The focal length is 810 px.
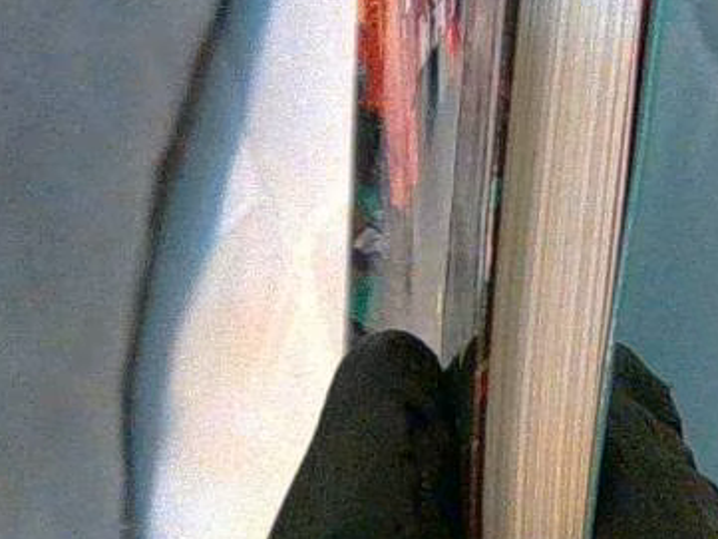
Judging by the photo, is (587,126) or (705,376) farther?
(705,376)

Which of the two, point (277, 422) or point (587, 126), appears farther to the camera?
point (277, 422)

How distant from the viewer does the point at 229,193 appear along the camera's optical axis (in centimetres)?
26.8

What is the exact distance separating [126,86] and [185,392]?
0.319 ft

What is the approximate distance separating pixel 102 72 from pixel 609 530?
219 mm

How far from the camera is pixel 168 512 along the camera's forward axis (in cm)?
26.3

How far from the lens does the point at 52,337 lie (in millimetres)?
249

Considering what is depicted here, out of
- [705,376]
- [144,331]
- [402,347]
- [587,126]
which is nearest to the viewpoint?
[587,126]

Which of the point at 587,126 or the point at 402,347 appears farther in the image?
the point at 402,347

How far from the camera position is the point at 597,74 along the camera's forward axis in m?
0.063

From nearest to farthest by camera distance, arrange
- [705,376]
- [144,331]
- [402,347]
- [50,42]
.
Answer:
[402,347]
[705,376]
[50,42]
[144,331]

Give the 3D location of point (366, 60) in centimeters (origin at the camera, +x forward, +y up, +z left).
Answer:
(19.6, 5.0, -0.2)

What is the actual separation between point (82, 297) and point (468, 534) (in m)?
0.210

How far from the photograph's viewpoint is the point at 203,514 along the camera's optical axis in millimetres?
251

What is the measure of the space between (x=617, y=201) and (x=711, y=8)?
120 mm

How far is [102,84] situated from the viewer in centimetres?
24.6

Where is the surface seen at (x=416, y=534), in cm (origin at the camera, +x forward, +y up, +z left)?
(6.2, -2.1, -0.4)

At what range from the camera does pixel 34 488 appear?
252 millimetres

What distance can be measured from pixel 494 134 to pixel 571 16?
0.011m

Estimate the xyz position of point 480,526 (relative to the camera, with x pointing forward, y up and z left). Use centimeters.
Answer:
(6.7, -2.2, -1.0)

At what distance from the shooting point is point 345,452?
73 millimetres

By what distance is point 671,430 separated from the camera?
0.247ft
